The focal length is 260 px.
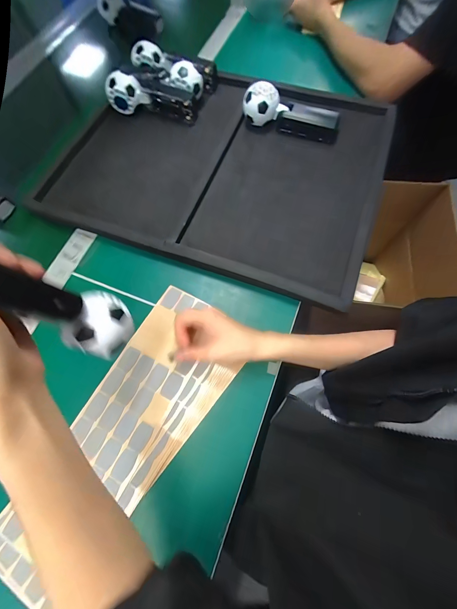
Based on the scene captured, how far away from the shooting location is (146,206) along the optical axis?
1.434 feet

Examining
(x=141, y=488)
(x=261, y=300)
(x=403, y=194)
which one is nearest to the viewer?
(x=141, y=488)

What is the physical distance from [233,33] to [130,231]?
0.722 metres

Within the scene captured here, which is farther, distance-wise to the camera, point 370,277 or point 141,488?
point 370,277

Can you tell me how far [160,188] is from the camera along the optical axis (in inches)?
17.62

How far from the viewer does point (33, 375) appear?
188 mm

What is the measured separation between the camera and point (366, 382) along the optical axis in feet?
0.928

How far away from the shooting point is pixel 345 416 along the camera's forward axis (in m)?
0.312

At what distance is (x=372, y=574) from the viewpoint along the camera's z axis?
12.8 cm

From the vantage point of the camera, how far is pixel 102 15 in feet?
1.996

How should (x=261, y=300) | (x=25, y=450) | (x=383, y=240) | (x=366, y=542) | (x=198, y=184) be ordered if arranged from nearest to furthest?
(x=366, y=542)
(x=25, y=450)
(x=261, y=300)
(x=198, y=184)
(x=383, y=240)

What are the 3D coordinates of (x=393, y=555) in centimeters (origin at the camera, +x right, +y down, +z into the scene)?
(8.1, 12.2, 13.1)

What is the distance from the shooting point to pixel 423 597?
11.4 centimetres

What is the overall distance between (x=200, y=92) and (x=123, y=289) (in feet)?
1.329

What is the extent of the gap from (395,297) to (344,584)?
3.471ft

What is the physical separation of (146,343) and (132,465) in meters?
0.144

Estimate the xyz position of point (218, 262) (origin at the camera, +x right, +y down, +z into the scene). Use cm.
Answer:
(-1.5, -6.2, 37.1)

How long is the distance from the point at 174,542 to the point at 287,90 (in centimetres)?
71.6

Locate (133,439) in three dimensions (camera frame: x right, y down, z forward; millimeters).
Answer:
(-114, 162, 319)

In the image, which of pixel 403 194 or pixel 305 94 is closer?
pixel 305 94

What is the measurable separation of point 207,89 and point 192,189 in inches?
9.51

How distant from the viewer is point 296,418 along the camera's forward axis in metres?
0.286

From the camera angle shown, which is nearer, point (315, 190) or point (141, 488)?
point (141, 488)
